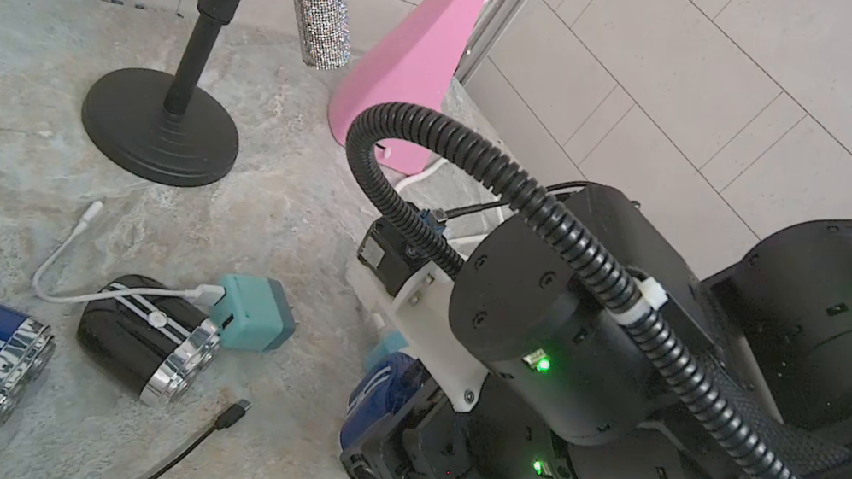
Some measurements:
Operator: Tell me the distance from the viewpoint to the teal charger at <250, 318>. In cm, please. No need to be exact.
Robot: 36 centimeters
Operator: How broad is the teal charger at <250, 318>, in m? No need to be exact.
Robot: 0.05 meters
